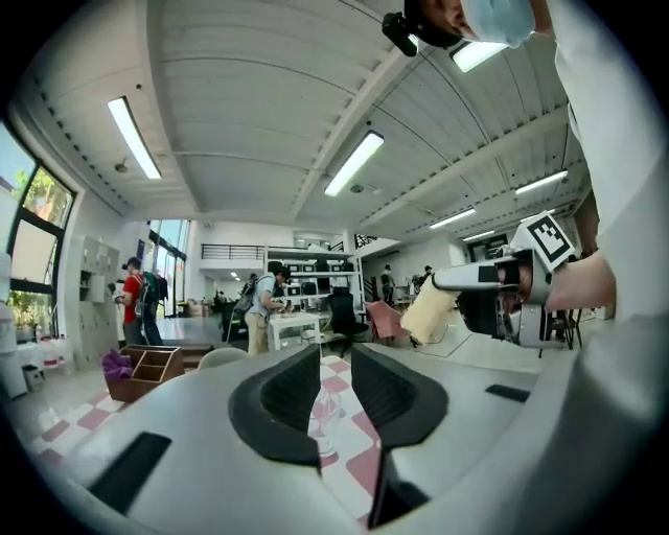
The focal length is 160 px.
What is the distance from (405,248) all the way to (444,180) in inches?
128.10

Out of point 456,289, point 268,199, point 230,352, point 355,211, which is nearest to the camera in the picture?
point 456,289

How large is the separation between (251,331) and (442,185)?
158.40 inches

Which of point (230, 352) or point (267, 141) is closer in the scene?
point (230, 352)

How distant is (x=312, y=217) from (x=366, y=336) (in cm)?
290.8

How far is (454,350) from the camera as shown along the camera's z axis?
182.3cm

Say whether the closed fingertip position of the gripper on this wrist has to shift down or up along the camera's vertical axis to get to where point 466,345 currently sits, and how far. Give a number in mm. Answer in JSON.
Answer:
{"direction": "down", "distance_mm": 1159}

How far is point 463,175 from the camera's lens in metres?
2.160

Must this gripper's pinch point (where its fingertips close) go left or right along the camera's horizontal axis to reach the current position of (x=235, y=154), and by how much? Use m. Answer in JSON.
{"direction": "left", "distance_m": 1.336}

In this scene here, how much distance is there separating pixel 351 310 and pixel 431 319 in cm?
275.8

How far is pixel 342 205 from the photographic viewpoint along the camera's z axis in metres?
3.294

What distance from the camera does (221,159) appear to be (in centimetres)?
164.4

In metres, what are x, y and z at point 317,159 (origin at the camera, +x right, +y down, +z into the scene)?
(-0.246, -1.511, 1.938)

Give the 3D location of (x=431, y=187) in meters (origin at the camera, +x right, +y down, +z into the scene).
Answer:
(1.787, -1.482, 2.468)

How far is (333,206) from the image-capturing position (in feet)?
10.878

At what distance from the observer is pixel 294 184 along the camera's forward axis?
2.490 meters

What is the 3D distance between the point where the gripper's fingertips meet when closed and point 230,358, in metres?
0.893

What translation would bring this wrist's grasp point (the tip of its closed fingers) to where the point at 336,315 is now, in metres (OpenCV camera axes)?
(0.013, 0.774, 2.526)

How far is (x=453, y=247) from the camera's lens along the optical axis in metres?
4.528

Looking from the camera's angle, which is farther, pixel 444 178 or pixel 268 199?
pixel 268 199

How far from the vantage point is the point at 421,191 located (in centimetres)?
263.7

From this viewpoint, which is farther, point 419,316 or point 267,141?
point 267,141

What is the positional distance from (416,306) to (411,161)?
2745 millimetres

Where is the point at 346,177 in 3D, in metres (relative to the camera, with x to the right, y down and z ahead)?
(0.154, -1.194, 1.908)

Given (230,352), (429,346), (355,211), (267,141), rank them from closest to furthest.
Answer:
(230,352) < (267,141) < (429,346) < (355,211)

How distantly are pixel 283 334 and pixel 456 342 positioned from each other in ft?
10.180

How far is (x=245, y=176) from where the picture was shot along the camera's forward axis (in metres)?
2.087
